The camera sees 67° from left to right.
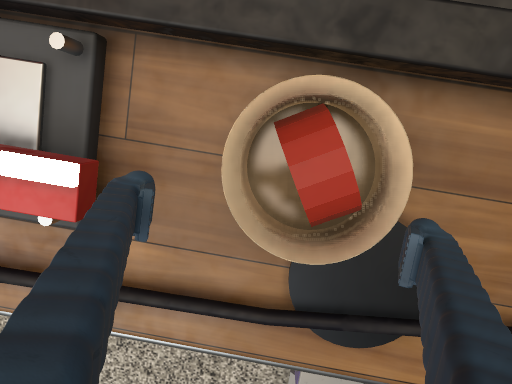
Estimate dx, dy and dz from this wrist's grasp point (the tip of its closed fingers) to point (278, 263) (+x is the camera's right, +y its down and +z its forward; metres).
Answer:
(0.011, 0.062, 0.164)

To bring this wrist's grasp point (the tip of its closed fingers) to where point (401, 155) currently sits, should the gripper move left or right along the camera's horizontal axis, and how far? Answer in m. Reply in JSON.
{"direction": "right", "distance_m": 0.113}

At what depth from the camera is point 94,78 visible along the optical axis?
419mm

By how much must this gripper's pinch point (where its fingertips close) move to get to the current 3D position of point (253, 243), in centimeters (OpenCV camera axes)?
(-1.9, 3.7, 16.2)

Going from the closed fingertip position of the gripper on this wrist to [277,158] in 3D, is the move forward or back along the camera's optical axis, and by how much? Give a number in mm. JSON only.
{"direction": "forward", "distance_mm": 137}

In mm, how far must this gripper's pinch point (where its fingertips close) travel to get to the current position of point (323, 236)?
120

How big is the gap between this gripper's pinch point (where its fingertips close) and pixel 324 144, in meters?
0.082

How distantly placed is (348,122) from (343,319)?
22.6 cm

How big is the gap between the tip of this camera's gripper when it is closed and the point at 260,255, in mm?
172

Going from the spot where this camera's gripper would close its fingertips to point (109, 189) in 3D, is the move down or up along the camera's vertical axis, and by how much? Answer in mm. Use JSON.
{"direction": "up", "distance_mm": 26}

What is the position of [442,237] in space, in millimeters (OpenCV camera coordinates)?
(127, 31, 264)

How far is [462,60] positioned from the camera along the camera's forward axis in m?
0.357

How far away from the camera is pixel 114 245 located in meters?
0.154

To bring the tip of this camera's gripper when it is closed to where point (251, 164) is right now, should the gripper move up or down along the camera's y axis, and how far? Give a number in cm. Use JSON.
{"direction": "up", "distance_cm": 5.6}

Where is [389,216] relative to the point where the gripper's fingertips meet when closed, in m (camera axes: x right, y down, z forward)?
(0.104, -0.003, 0.046)

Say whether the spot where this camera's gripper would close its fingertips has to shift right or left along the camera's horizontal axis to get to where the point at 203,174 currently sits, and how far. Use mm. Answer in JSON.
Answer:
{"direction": "left", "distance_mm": 78}

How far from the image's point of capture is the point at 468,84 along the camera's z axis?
1.371 ft

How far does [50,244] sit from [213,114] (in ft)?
0.858

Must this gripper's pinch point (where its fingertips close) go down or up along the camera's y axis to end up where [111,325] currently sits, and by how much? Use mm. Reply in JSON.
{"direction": "down", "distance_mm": 24}

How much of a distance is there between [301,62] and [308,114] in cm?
10.3
